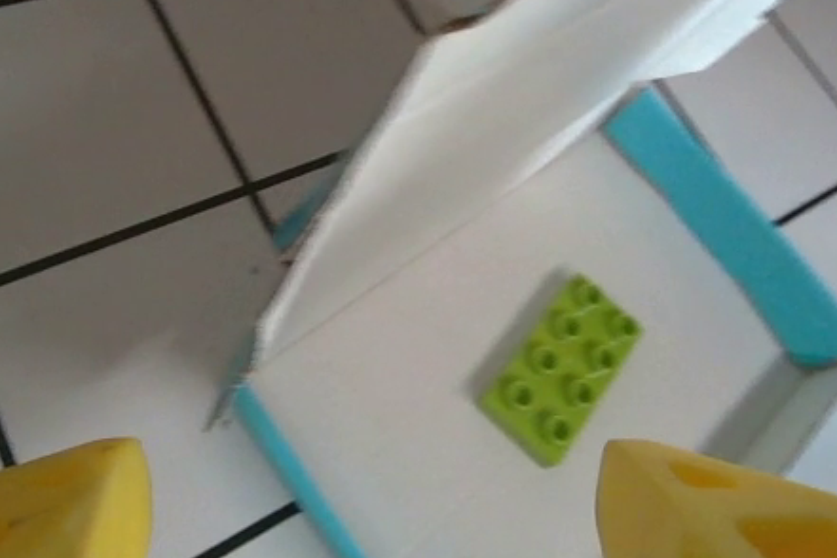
- Should a rope on the block @ <562, 367> be pulled rightwards to centre it in the frame?
- no
- When the gripper slides sideways to push the block @ <562, 367>, which side of the gripper leads, right or left, from the camera's view?
- right
